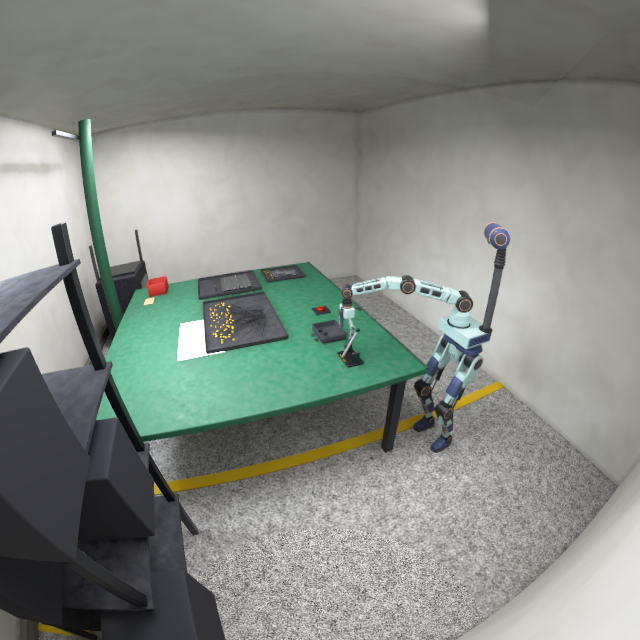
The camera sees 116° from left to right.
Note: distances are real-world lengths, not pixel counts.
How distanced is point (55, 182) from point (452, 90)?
4419mm

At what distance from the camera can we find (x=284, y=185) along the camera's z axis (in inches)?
176.71

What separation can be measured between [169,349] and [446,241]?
2953 mm

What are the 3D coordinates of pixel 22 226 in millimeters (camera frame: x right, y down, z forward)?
(-2636, -828, 1823)

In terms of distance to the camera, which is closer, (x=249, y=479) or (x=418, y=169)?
(x=249, y=479)

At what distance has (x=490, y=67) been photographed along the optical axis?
63.92 inches

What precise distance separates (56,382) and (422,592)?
6.636 ft

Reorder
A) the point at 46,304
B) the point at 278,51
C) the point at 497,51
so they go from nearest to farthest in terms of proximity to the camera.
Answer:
the point at 497,51
the point at 278,51
the point at 46,304

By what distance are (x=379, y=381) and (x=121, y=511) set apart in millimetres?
1424

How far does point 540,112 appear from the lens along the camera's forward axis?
5.575 ft

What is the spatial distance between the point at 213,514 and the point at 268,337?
128.4 centimetres

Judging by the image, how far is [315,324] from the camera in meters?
2.275

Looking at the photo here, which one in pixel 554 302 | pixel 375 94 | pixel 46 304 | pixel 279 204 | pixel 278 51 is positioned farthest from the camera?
pixel 279 204

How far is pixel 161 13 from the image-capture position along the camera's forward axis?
2.908ft

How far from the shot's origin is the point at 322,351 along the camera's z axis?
2.033 metres

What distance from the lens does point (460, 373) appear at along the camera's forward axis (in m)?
1.864

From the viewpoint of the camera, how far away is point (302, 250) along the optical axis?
5.066 metres

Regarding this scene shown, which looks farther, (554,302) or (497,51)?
(554,302)

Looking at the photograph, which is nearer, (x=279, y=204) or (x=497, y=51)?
(x=497, y=51)

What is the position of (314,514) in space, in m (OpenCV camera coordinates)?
(-0.035, 1.236, 1.746)

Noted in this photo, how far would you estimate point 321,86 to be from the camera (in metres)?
2.753

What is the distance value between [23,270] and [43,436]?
256.7cm

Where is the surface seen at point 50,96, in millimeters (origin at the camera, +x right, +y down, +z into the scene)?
(-2105, -1745, 1362)
